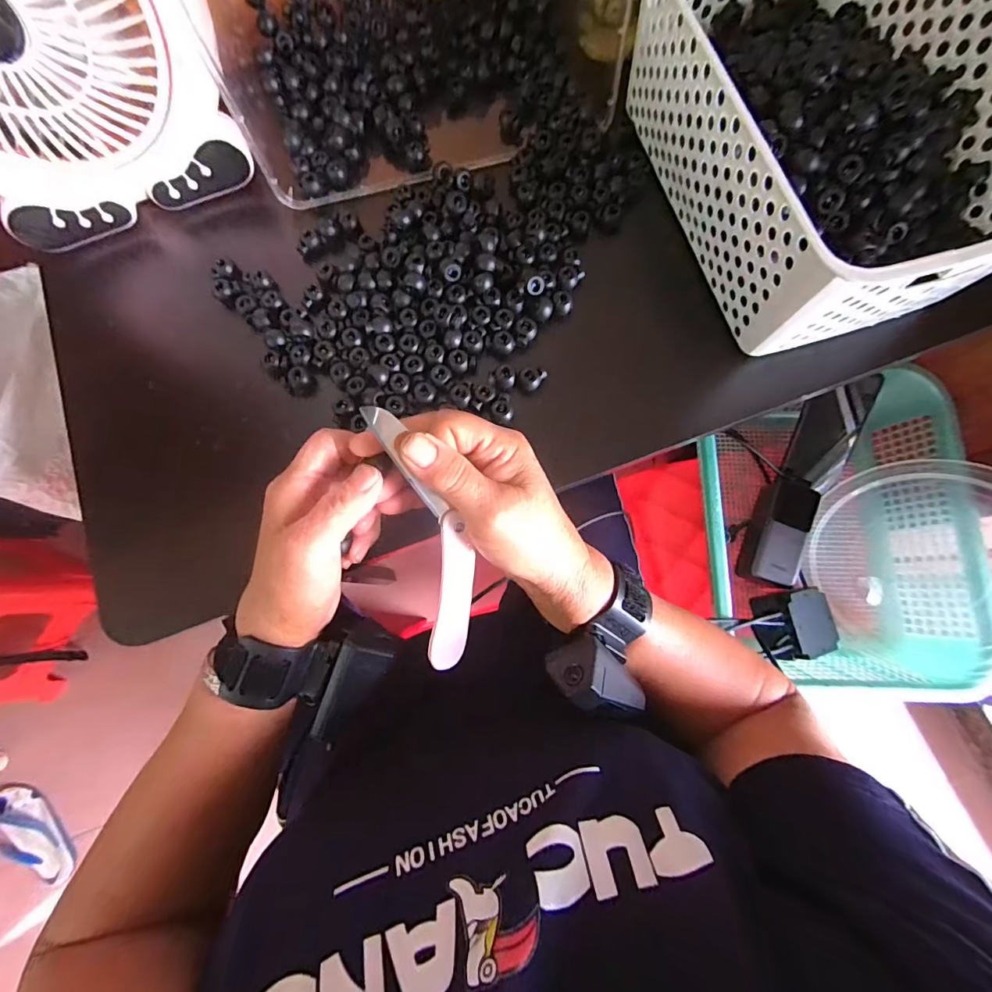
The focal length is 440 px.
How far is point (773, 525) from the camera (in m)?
0.536
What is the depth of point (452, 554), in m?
0.239
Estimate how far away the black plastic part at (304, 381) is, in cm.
35.1
